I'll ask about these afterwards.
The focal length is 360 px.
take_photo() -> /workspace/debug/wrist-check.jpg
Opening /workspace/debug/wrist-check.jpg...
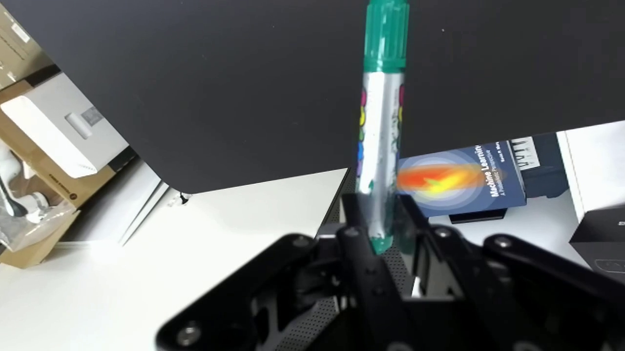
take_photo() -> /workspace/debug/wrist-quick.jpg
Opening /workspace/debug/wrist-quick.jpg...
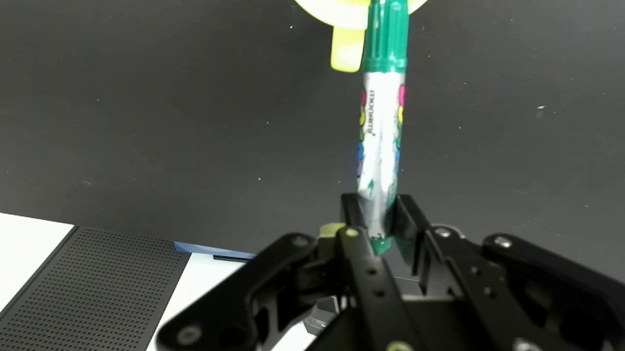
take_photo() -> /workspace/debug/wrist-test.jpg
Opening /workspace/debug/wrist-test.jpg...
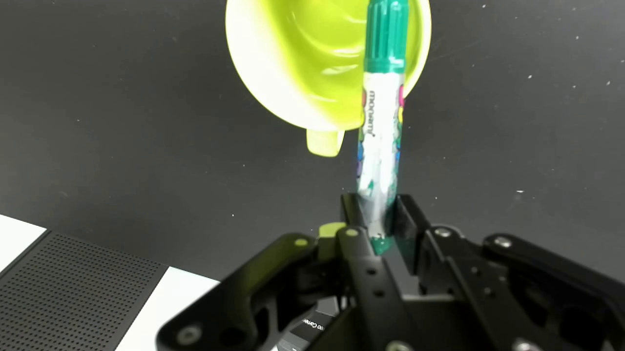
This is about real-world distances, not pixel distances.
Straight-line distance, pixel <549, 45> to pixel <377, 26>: 14.0 cm.
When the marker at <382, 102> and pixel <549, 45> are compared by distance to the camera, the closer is the marker at <382, 102>.
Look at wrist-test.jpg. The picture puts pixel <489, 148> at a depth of 26.5 cm.
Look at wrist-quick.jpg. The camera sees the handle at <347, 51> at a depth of 20.7 cm.
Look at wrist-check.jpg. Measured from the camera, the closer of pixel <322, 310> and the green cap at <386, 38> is the green cap at <386, 38>.
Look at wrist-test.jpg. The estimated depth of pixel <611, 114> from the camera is 23.3 cm.
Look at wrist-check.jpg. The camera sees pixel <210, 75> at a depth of 45.1 cm.
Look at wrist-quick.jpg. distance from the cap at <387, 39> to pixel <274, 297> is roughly 10.9 cm
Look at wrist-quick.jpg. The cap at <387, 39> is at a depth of 14.6 cm.
